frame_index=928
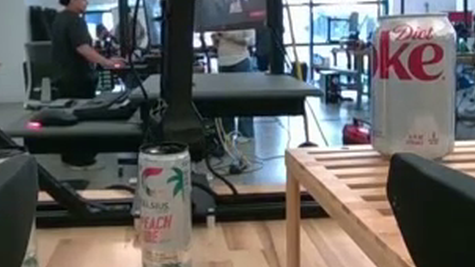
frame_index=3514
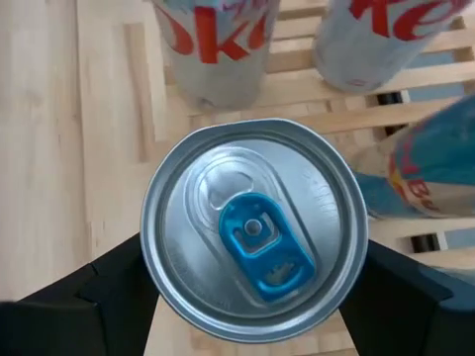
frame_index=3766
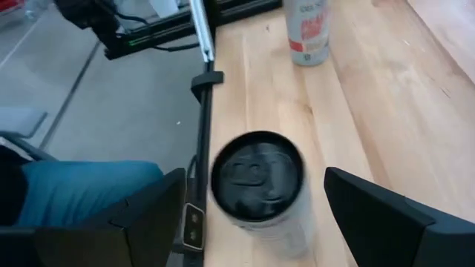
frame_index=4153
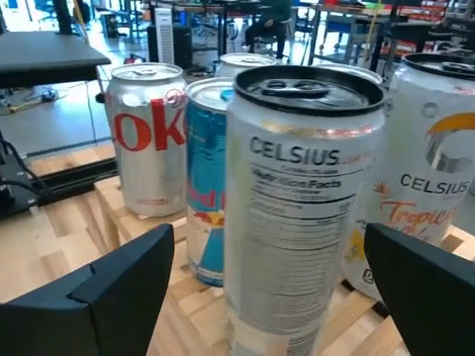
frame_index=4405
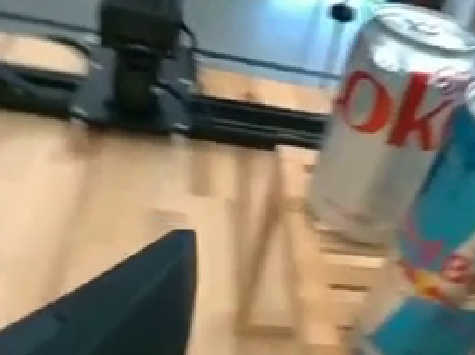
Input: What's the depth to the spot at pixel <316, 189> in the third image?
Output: The depth is 0.9 feet.
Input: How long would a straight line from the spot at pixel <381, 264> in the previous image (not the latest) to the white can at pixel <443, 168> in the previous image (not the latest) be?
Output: Roughly 0.3 feet.
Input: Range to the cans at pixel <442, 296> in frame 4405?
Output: It's 0.7 feet away.
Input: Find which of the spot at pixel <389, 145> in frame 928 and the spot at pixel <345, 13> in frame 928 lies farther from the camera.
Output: The spot at pixel <345, 13> in frame 928 is deeper.
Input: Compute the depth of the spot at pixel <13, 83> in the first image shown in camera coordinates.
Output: The spot at pixel <13, 83> in the first image shown sits about 16.0 feet away.
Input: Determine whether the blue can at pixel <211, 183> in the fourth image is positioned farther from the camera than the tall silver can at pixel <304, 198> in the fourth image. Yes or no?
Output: yes
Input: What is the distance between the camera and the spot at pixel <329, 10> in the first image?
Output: 15.9 feet, roughly.
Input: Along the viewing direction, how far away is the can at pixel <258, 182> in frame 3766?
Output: Close to 0.4 feet.
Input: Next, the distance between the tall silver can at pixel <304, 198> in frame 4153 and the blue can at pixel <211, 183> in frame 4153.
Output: Close to 0.3 feet.
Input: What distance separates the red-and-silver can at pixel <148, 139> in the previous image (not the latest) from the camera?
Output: 0.8 feet, roughly.
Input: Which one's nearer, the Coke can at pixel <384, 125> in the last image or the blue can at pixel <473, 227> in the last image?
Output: Closer: the blue can
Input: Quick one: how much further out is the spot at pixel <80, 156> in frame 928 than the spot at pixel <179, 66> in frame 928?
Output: Depth difference is 1.8 feet.
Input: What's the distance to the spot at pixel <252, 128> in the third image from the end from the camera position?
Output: That's 1.1 feet.
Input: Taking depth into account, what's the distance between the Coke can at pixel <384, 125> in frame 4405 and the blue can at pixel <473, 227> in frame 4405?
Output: It comes to 0.3 feet.
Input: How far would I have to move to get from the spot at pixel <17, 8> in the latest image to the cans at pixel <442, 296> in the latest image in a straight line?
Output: It's about 9.0 feet.
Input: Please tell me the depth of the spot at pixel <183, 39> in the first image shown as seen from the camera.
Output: That's 2.3 feet.
